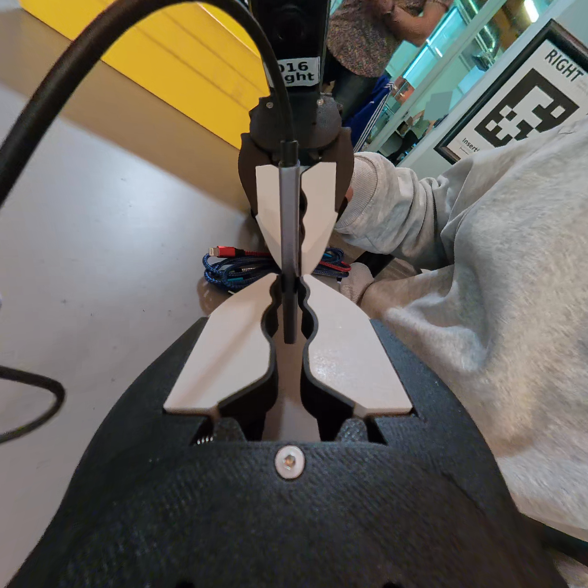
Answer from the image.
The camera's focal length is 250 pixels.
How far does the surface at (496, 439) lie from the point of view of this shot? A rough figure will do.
Maybe 22 cm.
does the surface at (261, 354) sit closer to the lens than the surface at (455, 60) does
yes
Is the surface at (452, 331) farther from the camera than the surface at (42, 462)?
yes
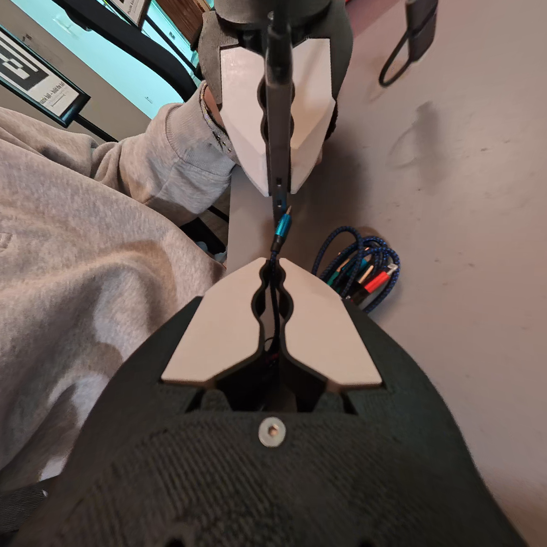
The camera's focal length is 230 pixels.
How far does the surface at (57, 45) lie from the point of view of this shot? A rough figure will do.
Maybe 270 cm.
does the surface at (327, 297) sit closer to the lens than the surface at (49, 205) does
yes
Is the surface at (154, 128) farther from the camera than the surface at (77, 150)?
no
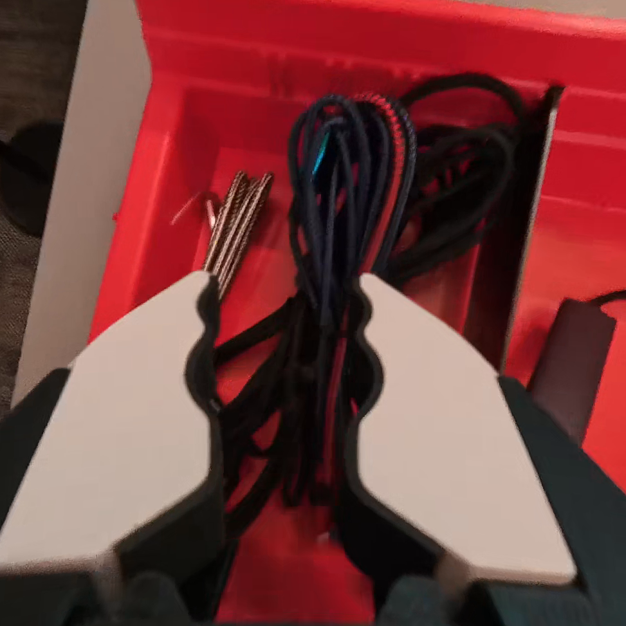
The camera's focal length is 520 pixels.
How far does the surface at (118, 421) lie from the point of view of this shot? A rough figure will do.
Maybe 8 cm.
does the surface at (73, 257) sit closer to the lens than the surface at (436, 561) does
no
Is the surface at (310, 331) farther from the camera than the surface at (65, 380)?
yes
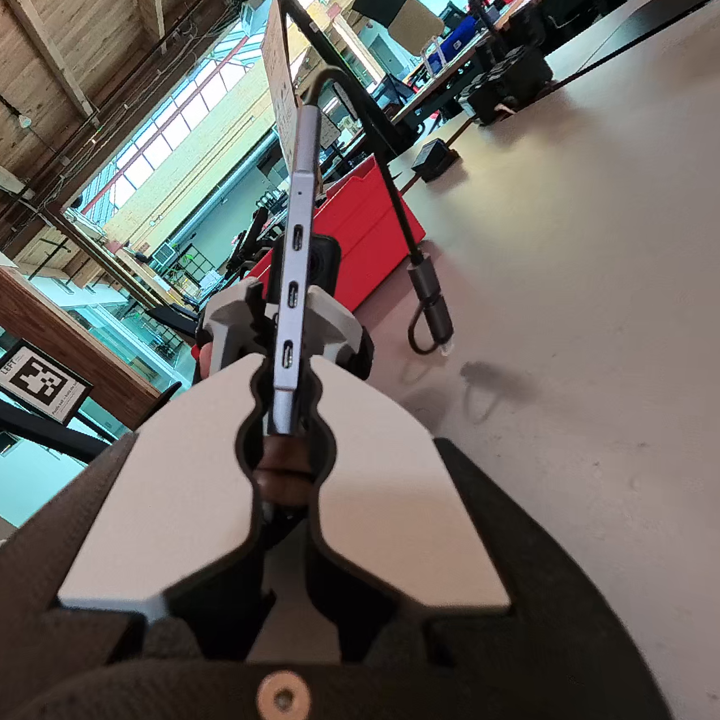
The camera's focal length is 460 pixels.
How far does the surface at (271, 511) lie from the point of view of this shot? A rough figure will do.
Maybe 24 cm.
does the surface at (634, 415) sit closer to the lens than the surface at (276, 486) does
yes
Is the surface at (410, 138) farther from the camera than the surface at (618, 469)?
yes
